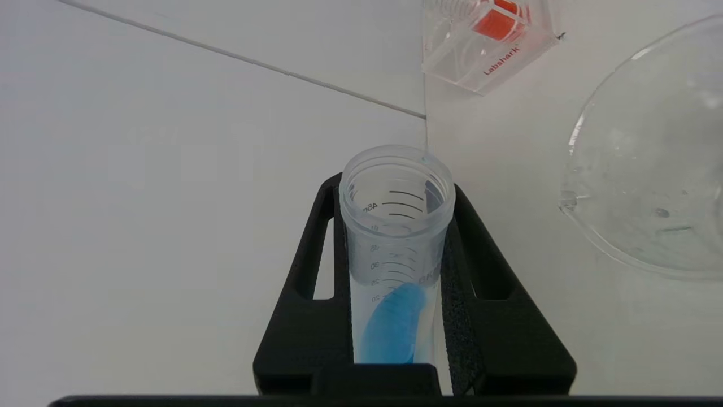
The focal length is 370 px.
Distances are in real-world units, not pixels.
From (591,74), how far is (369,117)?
0.213m

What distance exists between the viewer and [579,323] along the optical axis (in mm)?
246

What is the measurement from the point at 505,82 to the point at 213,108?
268 mm

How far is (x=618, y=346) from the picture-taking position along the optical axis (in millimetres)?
221

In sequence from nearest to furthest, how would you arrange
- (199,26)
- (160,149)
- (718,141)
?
(718,141) < (160,149) < (199,26)

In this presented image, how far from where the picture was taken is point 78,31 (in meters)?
0.292

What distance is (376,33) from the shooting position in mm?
450

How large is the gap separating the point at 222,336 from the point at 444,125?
310 millimetres

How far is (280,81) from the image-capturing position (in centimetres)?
36.9

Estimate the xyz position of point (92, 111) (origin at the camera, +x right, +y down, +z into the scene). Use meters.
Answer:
(-0.208, -0.070, 0.283)

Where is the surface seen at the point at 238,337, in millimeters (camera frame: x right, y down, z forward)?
(-94, 108, 287)

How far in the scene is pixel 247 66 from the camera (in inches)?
13.98

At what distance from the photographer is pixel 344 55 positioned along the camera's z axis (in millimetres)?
417

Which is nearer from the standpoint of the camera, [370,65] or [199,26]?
[199,26]

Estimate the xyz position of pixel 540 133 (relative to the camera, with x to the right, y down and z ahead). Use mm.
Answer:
(152, -56, 302)

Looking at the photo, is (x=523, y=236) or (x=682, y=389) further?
(x=523, y=236)

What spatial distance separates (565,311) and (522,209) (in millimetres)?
90

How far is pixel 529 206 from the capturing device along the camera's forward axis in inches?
11.96

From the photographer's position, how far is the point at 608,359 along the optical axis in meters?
0.225

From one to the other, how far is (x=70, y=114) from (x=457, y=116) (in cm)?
35.0

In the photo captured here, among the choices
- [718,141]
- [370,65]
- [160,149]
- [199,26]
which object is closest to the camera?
[718,141]

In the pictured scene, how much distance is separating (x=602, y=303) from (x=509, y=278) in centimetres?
20.4
